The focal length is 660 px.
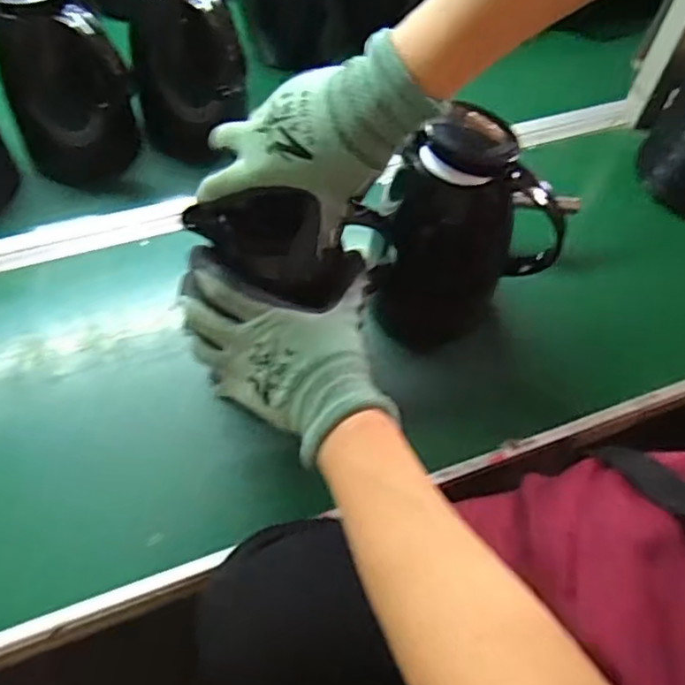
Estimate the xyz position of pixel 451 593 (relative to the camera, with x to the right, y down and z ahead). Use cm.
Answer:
(4.9, 10.9, 32.1)

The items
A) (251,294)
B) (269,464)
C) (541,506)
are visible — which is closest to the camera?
(251,294)

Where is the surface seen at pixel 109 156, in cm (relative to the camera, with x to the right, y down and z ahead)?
(-27.2, -21.9, 74.2)

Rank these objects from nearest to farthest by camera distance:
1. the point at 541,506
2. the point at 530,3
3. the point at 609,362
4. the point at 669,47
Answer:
1. the point at 530,3
2. the point at 541,506
3. the point at 609,362
4. the point at 669,47

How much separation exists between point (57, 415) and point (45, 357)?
0.198 feet

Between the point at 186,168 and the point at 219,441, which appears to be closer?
the point at 219,441

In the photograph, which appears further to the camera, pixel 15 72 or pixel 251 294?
pixel 15 72

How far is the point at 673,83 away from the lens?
2.528 feet

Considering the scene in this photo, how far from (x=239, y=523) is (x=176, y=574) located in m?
0.060

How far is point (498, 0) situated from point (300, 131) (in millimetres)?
131

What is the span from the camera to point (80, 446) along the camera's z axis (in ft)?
1.995

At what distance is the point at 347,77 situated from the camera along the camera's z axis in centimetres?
35.6

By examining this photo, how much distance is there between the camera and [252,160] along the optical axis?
0.388 metres

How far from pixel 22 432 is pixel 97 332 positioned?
106 mm

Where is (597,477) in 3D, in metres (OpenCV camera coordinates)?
(0.206, 0.103, 0.555)

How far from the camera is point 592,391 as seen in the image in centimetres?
64.0

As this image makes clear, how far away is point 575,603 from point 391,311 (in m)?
0.269

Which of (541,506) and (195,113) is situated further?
(195,113)

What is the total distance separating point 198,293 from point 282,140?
136mm

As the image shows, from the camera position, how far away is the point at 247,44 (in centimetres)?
82.9

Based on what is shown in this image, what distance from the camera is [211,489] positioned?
0.591 m

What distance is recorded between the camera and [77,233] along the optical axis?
2.245 feet

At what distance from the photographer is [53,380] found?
24.80 inches
